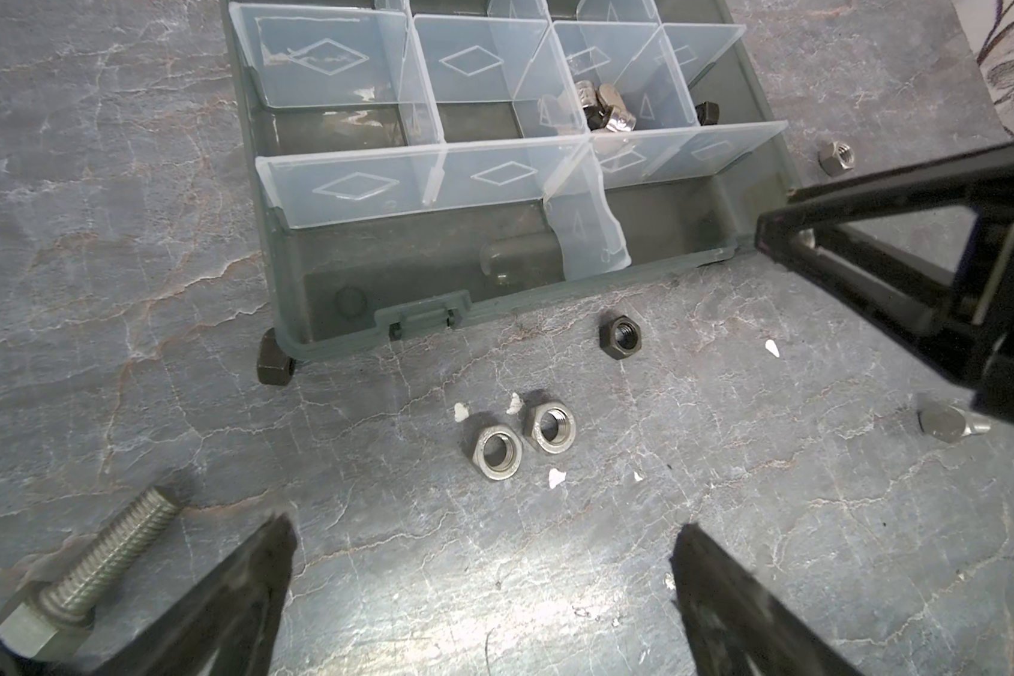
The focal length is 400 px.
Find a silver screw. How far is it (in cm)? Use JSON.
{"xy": [143, 519], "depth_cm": 14.7}
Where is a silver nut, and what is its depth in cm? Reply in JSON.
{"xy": [835, 157], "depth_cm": 32.4}
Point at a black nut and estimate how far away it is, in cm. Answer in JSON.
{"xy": [619, 332], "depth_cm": 23.8}
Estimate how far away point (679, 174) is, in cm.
27.1
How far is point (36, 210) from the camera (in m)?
0.172
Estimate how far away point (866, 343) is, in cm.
29.9
